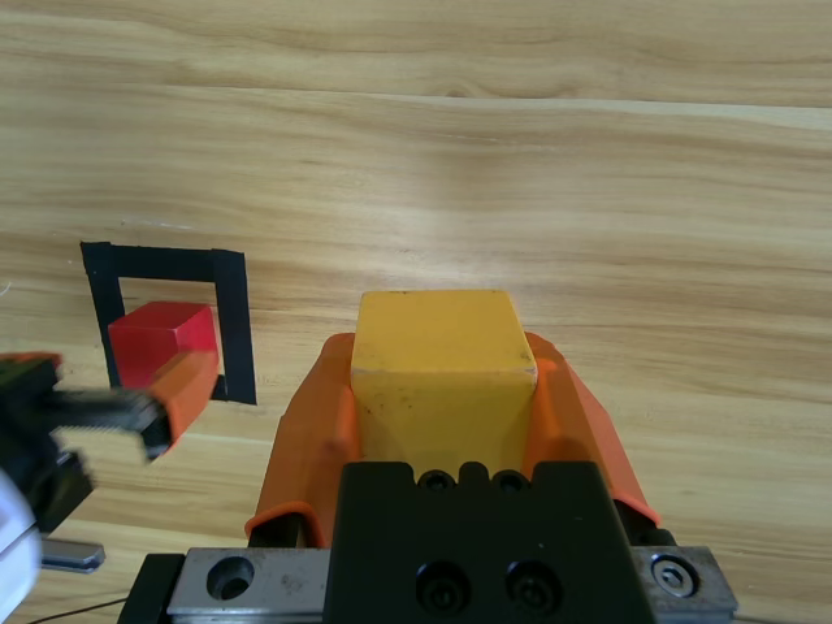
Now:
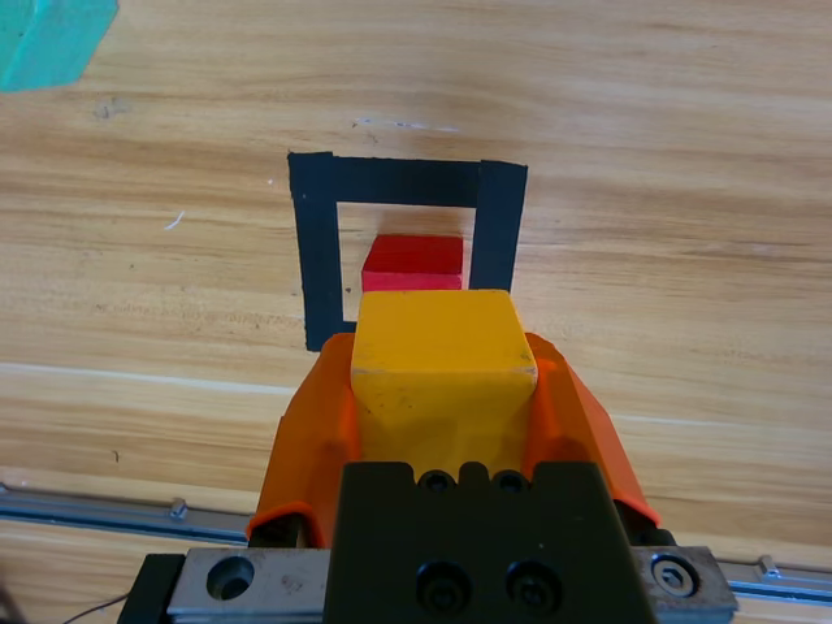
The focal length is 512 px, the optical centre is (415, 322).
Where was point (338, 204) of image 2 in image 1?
[119, 279]
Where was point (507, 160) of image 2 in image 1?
[229, 249]
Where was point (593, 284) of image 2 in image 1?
[310, 340]
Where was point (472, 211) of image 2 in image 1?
[212, 284]
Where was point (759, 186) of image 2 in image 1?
[407, 268]
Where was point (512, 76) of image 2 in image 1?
[221, 192]
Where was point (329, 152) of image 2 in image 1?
[108, 242]
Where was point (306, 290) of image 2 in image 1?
[104, 343]
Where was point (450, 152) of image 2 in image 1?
[189, 243]
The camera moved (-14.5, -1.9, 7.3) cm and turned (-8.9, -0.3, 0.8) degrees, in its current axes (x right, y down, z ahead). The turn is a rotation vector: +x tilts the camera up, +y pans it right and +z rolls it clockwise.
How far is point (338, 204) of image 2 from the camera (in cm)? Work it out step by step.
Same point in image 1: (119, 279)
Lens distortion: small
With the camera's turn undone = (119, 279) rotated by (8.9, 0.3, -0.8) degrees = (114, 202)
Disparity in x = 114 - 338 = -224 px
Pixels from centre = 114 - 415 = -301 px
Depth = (focal length * move right - pixels from centre * move ahead) / disparity = (512 * (-14.5) - (-301) * 7.3) / (-224) = (-7424 - (-2197.3)) / (-224) = -5226.7 / (-224) = 23.3 cm
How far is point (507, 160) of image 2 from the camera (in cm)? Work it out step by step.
Same point in image 1: (229, 249)
Lens distortion: small
With the camera's turn undone = (229, 249) rotated by (8.9, 0.3, -0.8) degrees = (224, 168)
Disparity in x = 224 - 507 = -283 px
Pixels from centre = 224 - 415 = -191 px
Depth = (focal length * move right - pixels from centre * move ahead) / disparity = (512 * (-14.5) - (-191) * 7.3) / (-283) = (-7424 - (-1394.3)) / (-283) = -6029.7 / (-283) = 21.3 cm
